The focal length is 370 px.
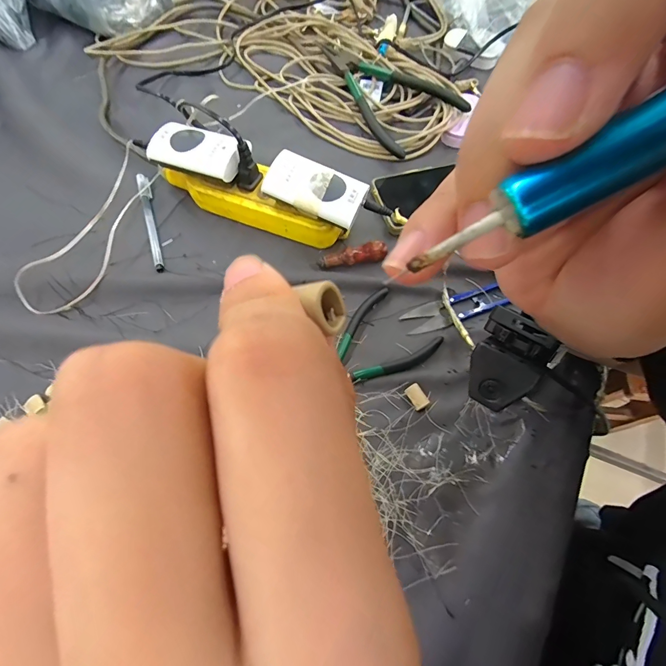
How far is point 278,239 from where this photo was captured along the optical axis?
39.2 cm

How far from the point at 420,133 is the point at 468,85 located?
13.0cm

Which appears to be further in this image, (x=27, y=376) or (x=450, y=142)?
(x=450, y=142)

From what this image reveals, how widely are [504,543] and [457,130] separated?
43.1cm

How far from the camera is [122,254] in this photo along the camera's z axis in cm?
38.6

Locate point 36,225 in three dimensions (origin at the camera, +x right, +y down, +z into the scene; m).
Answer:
(-0.318, -0.115, 0.398)

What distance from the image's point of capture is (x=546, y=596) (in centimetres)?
25.9

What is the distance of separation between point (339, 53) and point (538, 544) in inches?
23.30

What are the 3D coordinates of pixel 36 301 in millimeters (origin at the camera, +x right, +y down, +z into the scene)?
(-283, -31, 354)

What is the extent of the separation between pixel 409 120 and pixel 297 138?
140 mm

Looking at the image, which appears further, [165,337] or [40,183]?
[40,183]

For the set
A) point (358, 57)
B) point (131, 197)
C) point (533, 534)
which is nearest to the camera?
point (533, 534)

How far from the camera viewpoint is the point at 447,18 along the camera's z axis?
54.8cm

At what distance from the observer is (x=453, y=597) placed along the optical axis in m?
0.251

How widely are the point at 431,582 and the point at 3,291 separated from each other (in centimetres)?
45.3

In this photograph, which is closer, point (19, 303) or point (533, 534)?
point (533, 534)

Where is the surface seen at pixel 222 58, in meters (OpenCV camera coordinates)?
(-0.155, -0.385, 0.521)

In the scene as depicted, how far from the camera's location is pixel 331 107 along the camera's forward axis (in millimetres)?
477

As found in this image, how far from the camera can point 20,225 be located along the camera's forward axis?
1.304 feet

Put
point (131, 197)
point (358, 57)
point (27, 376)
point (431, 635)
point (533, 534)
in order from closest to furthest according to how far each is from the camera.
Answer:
point (431, 635) → point (533, 534) → point (27, 376) → point (131, 197) → point (358, 57)

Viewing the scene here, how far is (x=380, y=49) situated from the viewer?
0.481 m

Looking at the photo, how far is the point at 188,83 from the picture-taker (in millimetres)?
507

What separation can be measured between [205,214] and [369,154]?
0.208 meters
